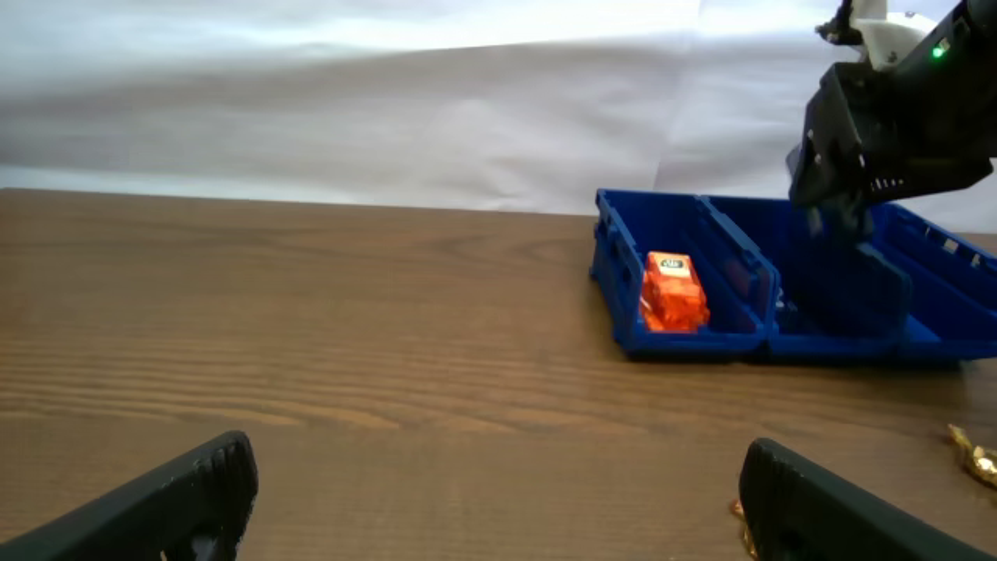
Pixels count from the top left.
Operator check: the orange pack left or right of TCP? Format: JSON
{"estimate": "right"}
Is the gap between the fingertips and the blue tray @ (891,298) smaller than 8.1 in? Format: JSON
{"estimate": false}
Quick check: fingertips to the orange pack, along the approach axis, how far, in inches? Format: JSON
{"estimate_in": 11.2}
